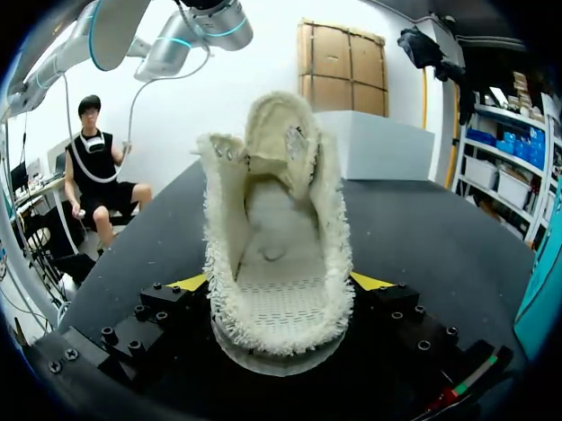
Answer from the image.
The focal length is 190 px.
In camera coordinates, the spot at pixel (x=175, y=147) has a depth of five feet.
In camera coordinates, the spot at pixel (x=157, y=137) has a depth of four feet.
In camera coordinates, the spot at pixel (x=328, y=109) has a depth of four feet.
